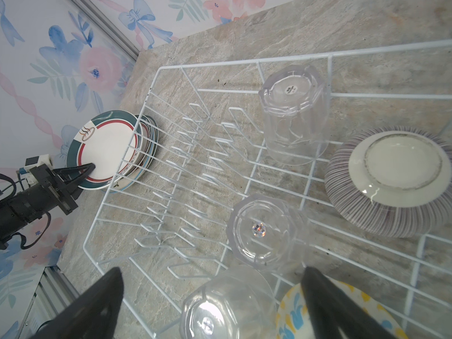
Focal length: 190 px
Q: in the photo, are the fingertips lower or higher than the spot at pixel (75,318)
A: higher
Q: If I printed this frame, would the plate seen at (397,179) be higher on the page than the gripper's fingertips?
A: yes
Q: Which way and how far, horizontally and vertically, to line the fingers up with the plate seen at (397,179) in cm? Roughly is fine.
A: 16 centimeters right and 1 centimeter up
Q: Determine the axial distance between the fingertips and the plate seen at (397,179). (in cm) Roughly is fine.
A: 8 centimeters
